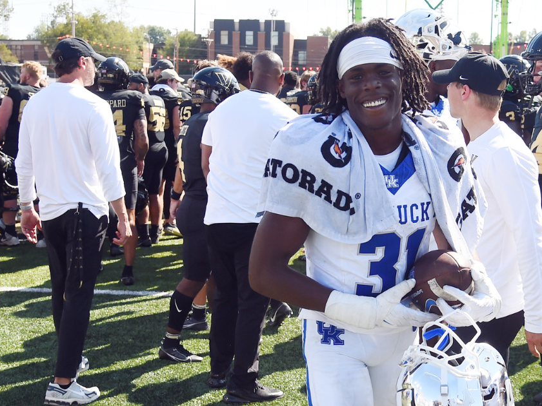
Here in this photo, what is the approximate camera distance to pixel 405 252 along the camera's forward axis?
215 centimetres

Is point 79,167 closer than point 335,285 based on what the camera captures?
No

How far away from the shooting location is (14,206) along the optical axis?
29.7ft

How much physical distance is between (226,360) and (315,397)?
2.41 meters

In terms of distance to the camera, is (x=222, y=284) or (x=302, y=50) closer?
(x=222, y=284)

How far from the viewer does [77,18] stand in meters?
74.3

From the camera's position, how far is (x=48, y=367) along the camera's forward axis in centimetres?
481

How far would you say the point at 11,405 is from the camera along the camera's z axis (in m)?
4.16

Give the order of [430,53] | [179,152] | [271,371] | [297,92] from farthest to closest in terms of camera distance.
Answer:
[297,92], [179,152], [271,371], [430,53]

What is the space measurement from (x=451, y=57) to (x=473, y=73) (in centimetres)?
112

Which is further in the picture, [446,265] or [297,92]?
[297,92]

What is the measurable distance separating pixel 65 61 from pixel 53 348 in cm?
231

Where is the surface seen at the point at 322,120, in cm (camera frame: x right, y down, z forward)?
(17, -27, 211)

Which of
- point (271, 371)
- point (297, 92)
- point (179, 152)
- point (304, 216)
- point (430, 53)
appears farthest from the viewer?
point (297, 92)

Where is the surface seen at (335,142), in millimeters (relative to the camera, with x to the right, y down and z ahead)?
(206, -195, 2032)

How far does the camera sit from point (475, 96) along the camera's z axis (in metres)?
3.02

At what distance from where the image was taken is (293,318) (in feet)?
19.9

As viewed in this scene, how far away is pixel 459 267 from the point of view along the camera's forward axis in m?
2.03

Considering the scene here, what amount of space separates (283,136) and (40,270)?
20.6 feet

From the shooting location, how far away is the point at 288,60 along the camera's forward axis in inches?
2927

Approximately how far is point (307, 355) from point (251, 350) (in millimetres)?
2055

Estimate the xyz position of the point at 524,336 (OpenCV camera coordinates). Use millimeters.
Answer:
(2175, 1150, 5411)

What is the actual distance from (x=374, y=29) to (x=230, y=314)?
2762mm
